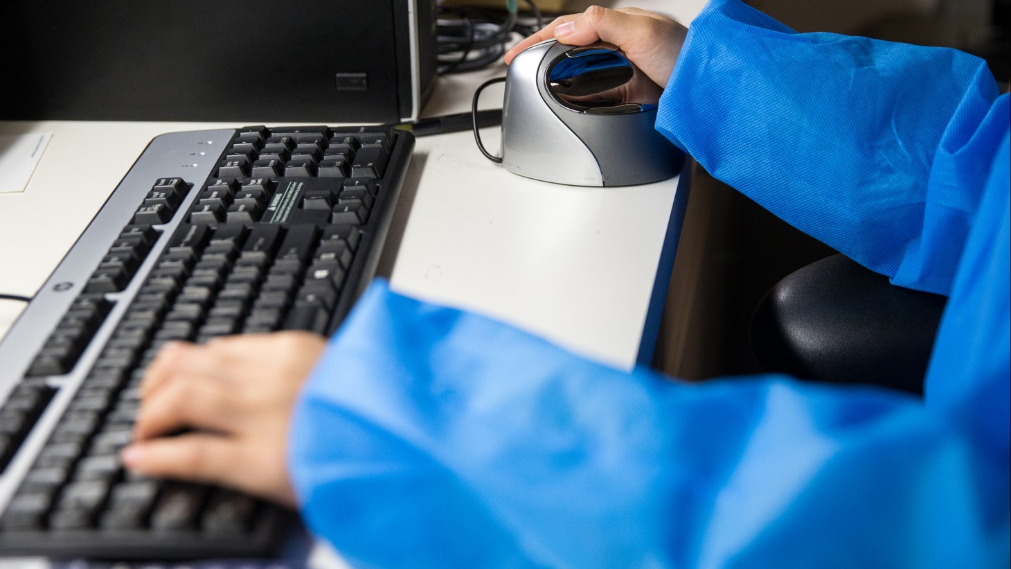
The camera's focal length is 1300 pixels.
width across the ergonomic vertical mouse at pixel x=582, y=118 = 3.3 inches
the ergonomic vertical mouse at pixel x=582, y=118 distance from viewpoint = 28.8 inches
